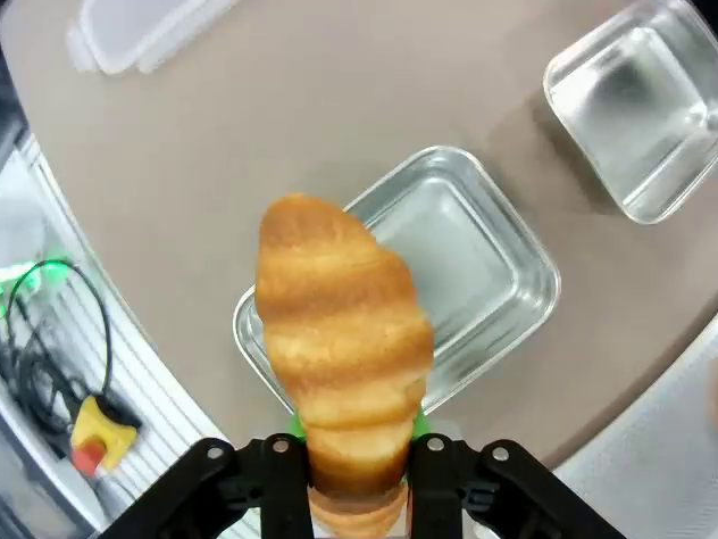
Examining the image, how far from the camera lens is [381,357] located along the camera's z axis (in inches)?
3.85

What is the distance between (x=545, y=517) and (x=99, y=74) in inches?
17.11

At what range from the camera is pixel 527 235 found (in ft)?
0.751

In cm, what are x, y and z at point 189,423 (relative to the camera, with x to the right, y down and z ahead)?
(-21.8, 19.7, 47.2)

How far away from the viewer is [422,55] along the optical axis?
27.5cm

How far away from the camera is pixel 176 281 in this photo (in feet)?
1.014

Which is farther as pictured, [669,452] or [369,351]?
[669,452]

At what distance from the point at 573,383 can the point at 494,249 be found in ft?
0.421

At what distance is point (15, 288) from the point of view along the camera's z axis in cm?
42.7

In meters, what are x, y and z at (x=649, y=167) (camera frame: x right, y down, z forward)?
(0.230, -0.082, 0.262)

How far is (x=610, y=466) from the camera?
0.287 m

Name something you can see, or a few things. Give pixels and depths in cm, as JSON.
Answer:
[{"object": "bread", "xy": [341, 339], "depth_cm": 9.8}]

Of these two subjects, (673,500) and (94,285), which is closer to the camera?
(673,500)

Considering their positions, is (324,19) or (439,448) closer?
(439,448)

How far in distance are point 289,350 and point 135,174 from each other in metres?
0.285

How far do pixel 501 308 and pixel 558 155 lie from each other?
0.122m

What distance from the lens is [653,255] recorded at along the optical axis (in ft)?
0.890

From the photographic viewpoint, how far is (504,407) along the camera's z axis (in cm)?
29.4
